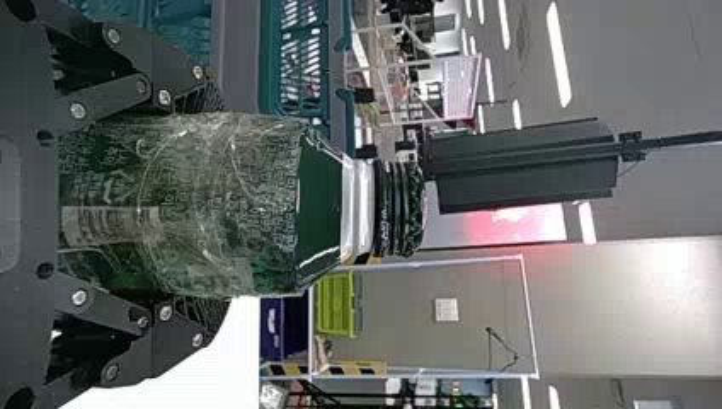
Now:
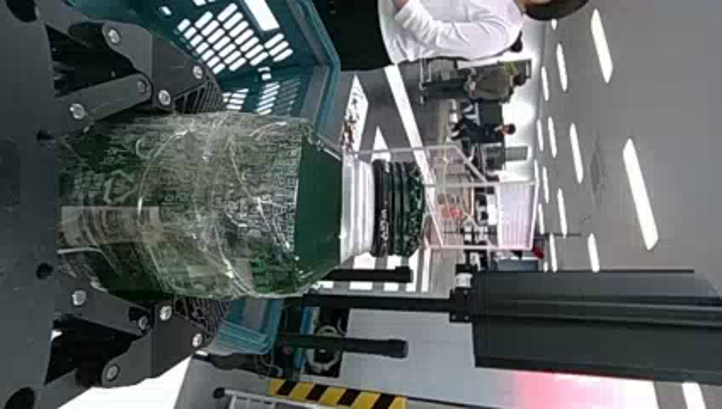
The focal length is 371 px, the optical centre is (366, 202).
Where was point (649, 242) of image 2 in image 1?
[564, 101]
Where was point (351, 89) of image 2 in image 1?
out of view
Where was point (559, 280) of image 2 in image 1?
[500, 138]
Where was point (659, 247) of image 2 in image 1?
[573, 104]
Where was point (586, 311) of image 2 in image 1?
[522, 158]
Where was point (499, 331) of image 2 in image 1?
[457, 184]
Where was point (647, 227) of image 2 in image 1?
[563, 87]
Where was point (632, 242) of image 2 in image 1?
[550, 103]
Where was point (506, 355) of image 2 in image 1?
[462, 201]
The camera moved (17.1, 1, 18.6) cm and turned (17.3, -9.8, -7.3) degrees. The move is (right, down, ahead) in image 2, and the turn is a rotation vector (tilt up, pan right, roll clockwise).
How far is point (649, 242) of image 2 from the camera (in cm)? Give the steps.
In image 1: (564, 101)
Lens distortion: small
With the camera's turn undone = (564, 101) rotated by (-17.3, 9.8, 7.3) degrees = (653, 243)
Disparity in x = 653 - 649 = 4 px, too small to triangulate
Depth by eye ≈ 373.1 cm
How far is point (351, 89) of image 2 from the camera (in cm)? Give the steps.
In image 1: out of view, so can't triangulate
Depth by eye ≈ 350.3 cm
